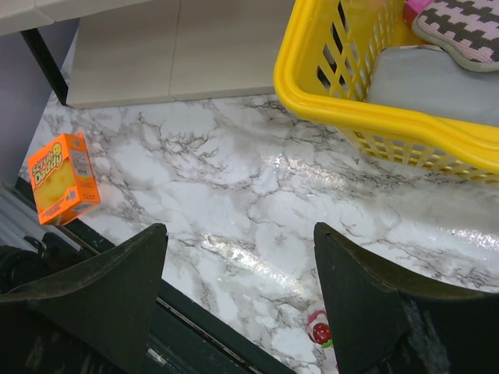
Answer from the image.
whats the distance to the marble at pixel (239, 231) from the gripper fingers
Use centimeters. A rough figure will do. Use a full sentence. Right now, the marble at pixel (239, 231) is 29cm from the gripper tips.
